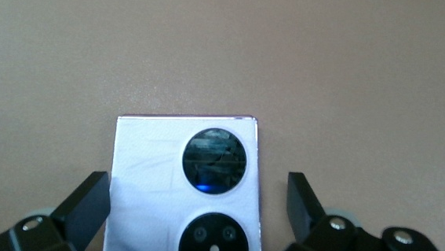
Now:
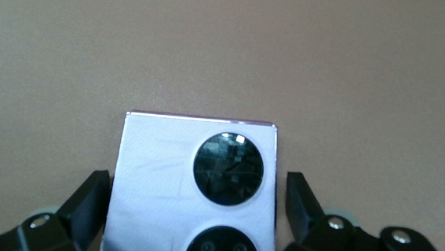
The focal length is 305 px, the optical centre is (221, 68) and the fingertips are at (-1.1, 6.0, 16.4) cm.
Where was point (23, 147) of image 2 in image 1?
[29, 147]
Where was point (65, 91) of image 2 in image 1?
[66, 94]
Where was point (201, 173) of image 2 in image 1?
[189, 167]
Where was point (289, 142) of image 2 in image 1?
[276, 138]
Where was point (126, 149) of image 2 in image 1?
[120, 150]
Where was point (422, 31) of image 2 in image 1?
[405, 30]
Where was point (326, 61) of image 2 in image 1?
[310, 61]
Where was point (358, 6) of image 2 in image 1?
[342, 7]
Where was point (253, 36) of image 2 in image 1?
[242, 38]
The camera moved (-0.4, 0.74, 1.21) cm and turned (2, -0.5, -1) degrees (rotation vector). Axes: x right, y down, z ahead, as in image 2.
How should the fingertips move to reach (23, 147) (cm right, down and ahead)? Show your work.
Same point in image 1: (29, 147)
Lens distortion: small
Corrected for the turn = (29, 147) rotated by (-2, 0.5, 1) degrees = (29, 155)
Shift in y = 155 - 147 = 8 px, too small to triangulate
Estimated depth ≈ 15.9 cm
Right of the camera ≈ -10.5 cm
Down from the camera ≈ 4.1 cm
From the fingertips = (right, down, depth) - fingertips = (-10.5, 4.1, 15.9) - (-1.1, 6.0, 16.4) = (-9.4, -1.9, -0.5) cm
Between the fingers? no
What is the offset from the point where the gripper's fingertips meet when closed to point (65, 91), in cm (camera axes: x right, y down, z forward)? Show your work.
Same point in image 1: (66, 94)
Lens distortion: small
Corrected for the turn = (66, 94) rotated by (-2, 0.5, 1) degrees = (68, 102)
Shift in y = 102 - 91 = 11 px
Pixels from centre = 102 - 68 = 34 px
Depth = (focal length · move down - pixels from centre · move ahead) / shift = (305 · 0.74 - 34 · 1.21) / 11 = (225.7 - 41.14) / 11 = 184.56 / 11 = 16.8 cm
Right of the camera = (x - centre x) · depth / focal length = (65 - 221) · 16.8 / 305 = -8.6 cm
Down from the camera = (y - centre y) · depth / focal length = (91 - 68) · 16.8 / 305 = 1.3 cm
From the fingertips = (right, down, depth) - fingertips = (-8.6, 1.3, 16.8) - (-1.1, 6.0, 16.4) = (-7.5, -4.7, 0.4) cm
Between the fingers? no
